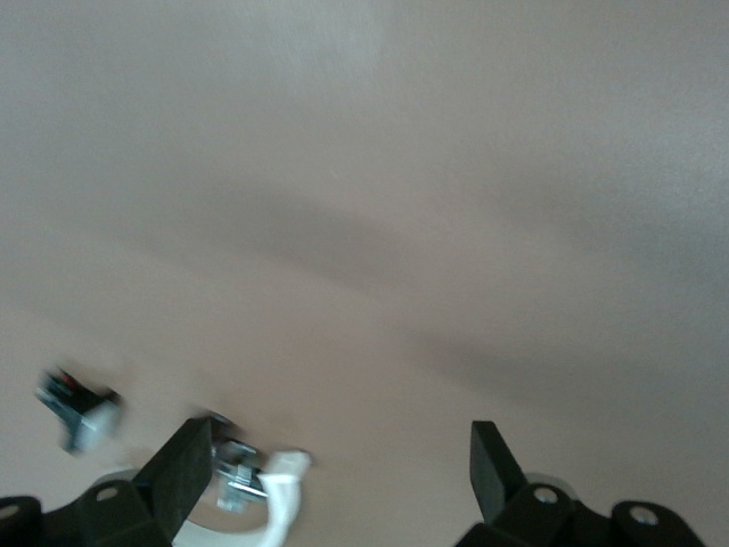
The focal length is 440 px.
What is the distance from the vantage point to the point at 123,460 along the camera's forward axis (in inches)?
15.35

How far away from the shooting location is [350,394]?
12.02 inches

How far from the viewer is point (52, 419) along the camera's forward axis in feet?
1.289

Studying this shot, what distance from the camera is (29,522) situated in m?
0.098

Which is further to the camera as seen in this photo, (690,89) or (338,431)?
(338,431)

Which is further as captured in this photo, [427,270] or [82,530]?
[427,270]

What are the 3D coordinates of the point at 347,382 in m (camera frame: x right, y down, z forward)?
(-0.014, 0.071, 0.302)

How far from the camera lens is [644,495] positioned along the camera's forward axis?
0.279 meters

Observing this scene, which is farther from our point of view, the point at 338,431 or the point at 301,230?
the point at 338,431

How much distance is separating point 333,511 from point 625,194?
305 mm

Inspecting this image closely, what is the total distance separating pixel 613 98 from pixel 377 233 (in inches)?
5.35

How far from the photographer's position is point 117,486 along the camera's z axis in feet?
0.363

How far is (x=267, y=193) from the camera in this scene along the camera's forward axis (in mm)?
268

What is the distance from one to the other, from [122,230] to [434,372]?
0.232m

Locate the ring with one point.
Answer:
[278,499]

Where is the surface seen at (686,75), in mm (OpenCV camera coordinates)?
(144, -92, 199)

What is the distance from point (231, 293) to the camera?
0.982 ft

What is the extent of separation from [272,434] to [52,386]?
0.622 feet
